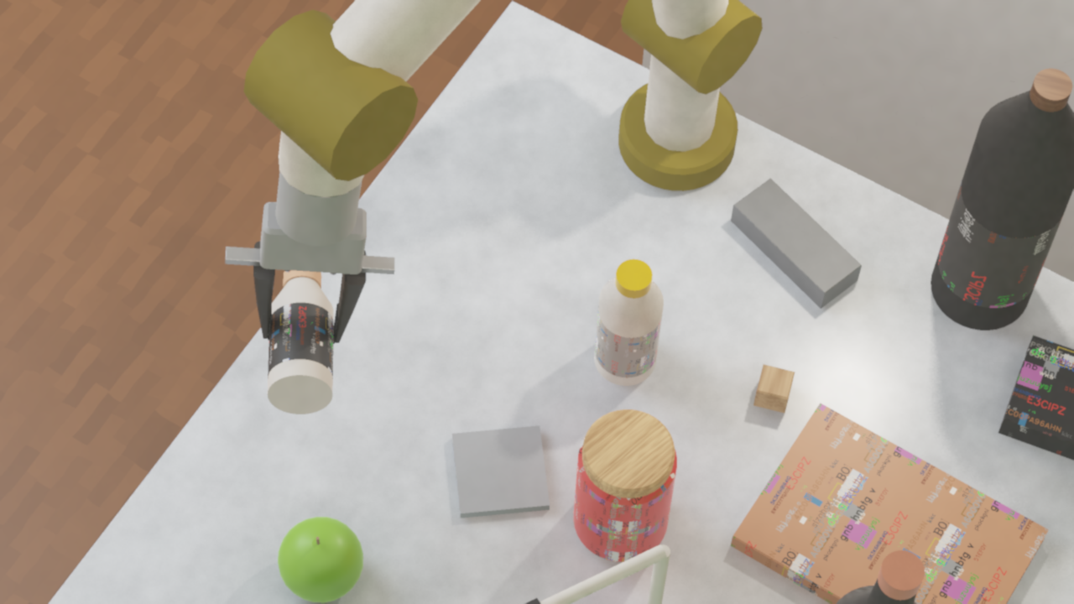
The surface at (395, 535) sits 6.5 feet from the camera.
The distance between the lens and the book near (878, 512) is 6.5 feet.
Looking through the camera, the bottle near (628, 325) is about 6.4 feet away.
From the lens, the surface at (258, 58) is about 5.3 feet away.
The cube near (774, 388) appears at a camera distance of 6.6 feet.
